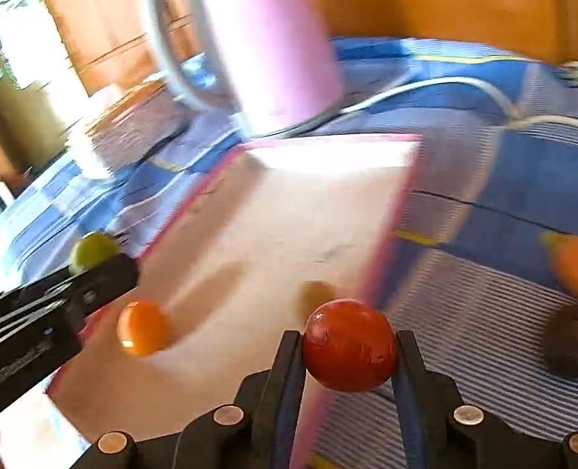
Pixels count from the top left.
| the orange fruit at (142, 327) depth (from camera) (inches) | 9.4 |
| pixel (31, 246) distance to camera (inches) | 20.0 |
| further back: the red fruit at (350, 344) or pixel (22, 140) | pixel (22, 140) |
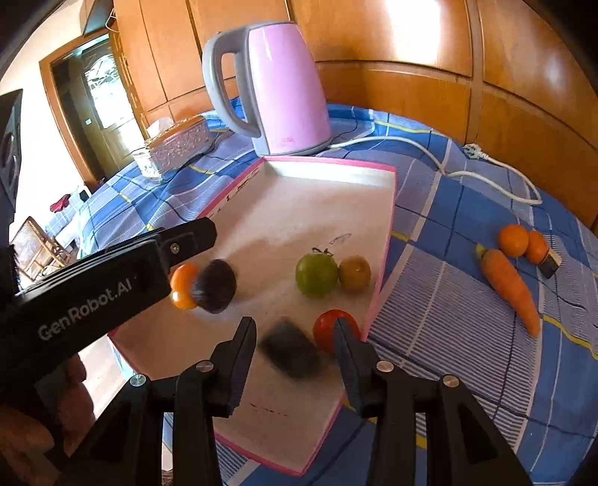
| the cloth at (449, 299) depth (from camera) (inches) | 6.2 |
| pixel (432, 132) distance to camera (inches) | 12.8 |
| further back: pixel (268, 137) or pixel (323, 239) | pixel (268, 137) |
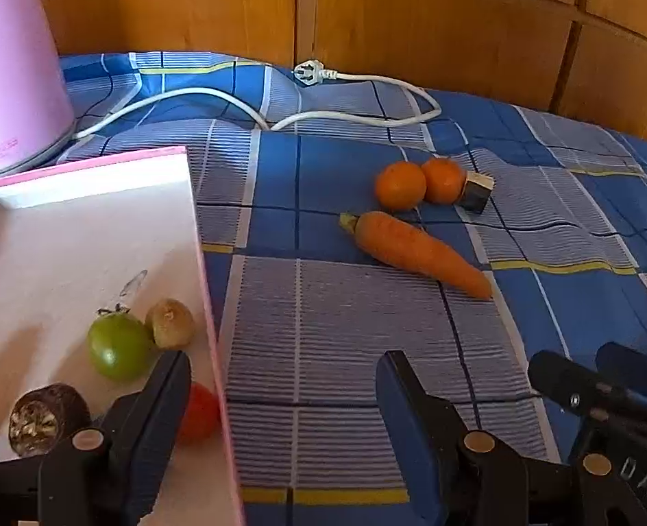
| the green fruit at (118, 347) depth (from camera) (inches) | 6.7 |
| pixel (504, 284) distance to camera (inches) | 10.8 |
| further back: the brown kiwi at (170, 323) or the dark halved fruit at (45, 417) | brown kiwi |
